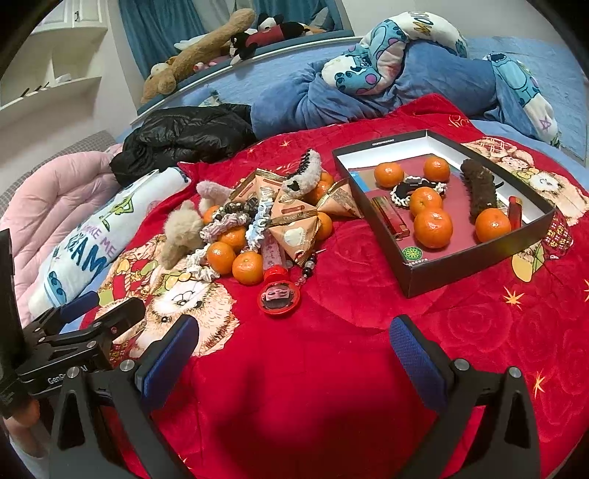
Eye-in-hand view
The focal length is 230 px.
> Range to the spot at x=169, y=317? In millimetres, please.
Roughly 239 millimetres from the viewpoint.
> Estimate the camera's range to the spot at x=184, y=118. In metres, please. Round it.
Its depth is about 0.72 metres.
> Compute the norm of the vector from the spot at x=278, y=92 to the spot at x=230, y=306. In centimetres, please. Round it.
Looks like 77 centimetres.
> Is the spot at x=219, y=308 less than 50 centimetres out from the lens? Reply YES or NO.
YES
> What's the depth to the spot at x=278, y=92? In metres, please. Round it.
Its depth is about 0.67 metres.
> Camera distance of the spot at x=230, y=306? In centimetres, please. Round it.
Depth: 23 centimetres.
